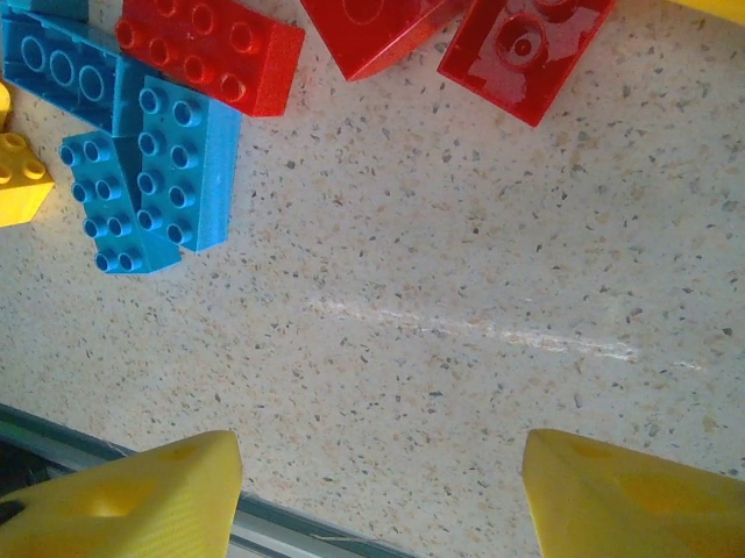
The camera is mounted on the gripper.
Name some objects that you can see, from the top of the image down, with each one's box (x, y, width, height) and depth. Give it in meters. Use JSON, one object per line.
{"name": "red toy brick", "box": [439, 0, 177, 126], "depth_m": 0.118}
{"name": "red toy brick", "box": [116, 0, 189, 116], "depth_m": 0.151}
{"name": "red toy brick", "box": [301, 0, 167, 80], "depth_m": 0.131}
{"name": "blue toy brick", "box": [1, 7, 154, 130], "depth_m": 0.178}
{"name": "blue toy brick", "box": [137, 77, 105, 174], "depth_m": 0.172}
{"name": "blue toy brick", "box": [59, 131, 121, 143], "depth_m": 0.193}
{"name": "yellow toy brick", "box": [0, 133, 54, 94], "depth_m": 0.225}

